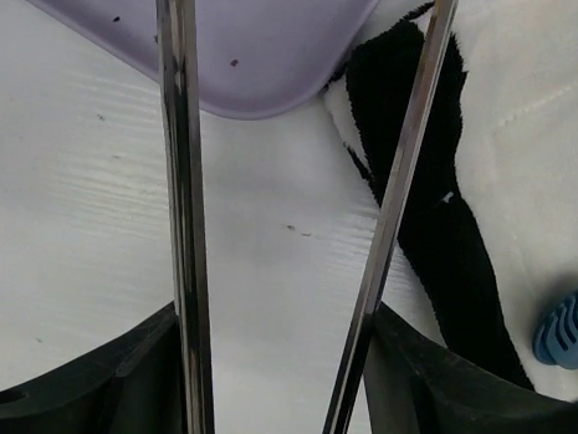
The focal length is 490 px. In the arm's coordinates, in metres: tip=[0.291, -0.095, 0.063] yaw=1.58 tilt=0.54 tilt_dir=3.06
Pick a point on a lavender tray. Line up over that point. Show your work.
Lavender tray: at (284, 8)
Going straight down, the gripper lands at: (278, 244)
Gap right in the image: about 0.004 m
Gap up in the image: about 0.087 m
Image right, in the arm's axes = (cos(yaw), sin(yaw)) = (cos(1.58), sin(1.58)) = (-0.009, 1.000)
Image up, in the arm's axes = (-sin(yaw), cos(yaw)) = (-1.000, -0.009)
Move = gap right * image right + gap up * image up = 0.004 * (-0.009, 1.000) + 0.087 * (-1.000, -0.009) = (-0.087, 0.003) m
Goal = tip + move = (0.291, -0.095) + (-0.087, 0.003) = (0.204, -0.092) m
Length of the move = sqrt((-0.087)^2 + 0.003^2) = 0.087 m
Lined up to begin with (within 0.02 m)? 0.087 >= 0.02, so no
